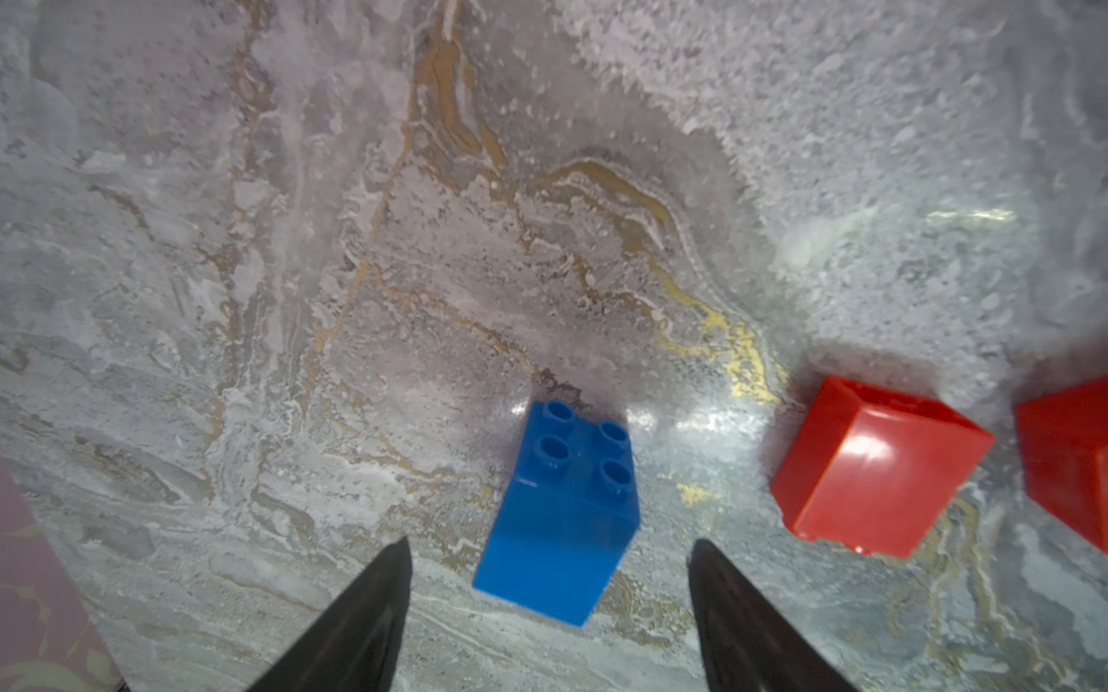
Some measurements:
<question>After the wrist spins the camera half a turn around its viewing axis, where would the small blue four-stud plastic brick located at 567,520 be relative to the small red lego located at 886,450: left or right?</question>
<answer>Right</answer>
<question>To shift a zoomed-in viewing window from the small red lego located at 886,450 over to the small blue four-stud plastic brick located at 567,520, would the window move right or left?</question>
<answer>Left</answer>
